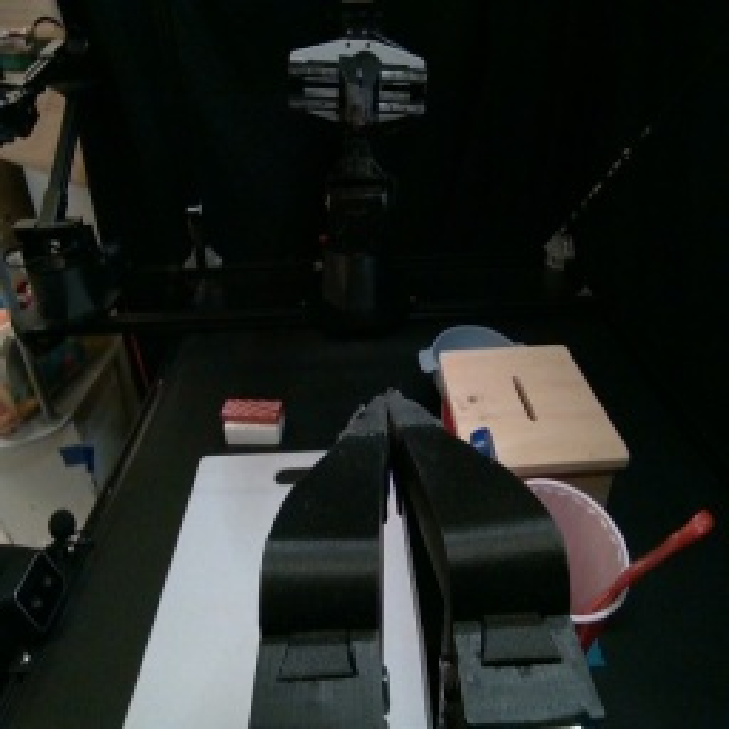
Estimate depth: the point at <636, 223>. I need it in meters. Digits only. 0.719
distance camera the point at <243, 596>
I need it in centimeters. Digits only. 43.4
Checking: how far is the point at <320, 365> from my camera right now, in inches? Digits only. 27.9
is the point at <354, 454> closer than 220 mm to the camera Yep
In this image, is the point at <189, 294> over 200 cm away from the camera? Nope
